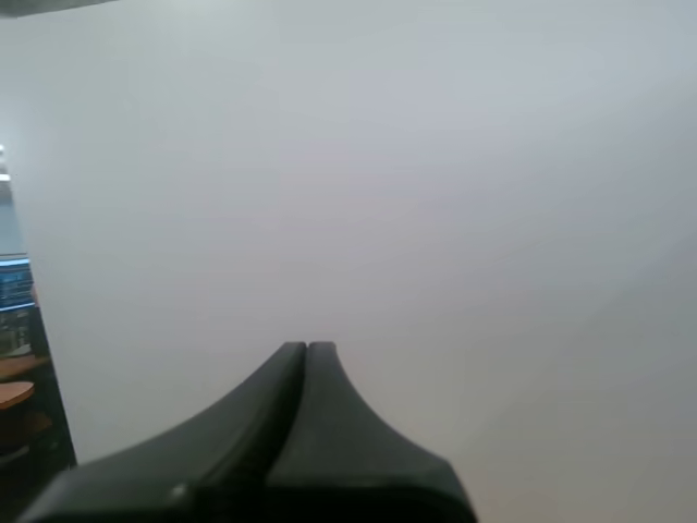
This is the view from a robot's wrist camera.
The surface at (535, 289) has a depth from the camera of 54.4 cm.
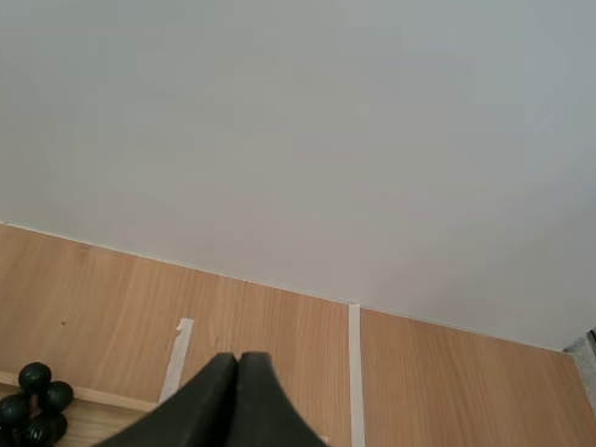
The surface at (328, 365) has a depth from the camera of 43.4 cm.
